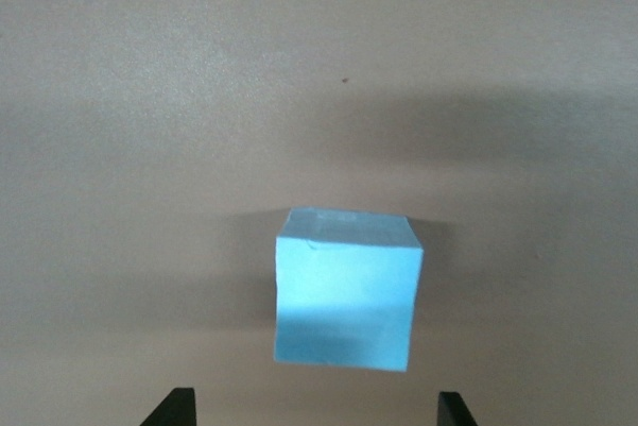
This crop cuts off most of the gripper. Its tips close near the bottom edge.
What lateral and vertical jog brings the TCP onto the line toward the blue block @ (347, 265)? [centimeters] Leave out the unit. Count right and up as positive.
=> (1.2, 6.0)
